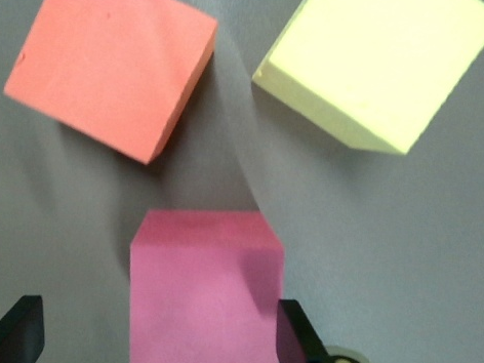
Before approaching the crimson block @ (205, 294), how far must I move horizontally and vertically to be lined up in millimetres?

18 mm right and 13 mm up to line up with the crimson block @ (205, 294).

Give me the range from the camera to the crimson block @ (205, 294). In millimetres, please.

Maybe 157 mm.

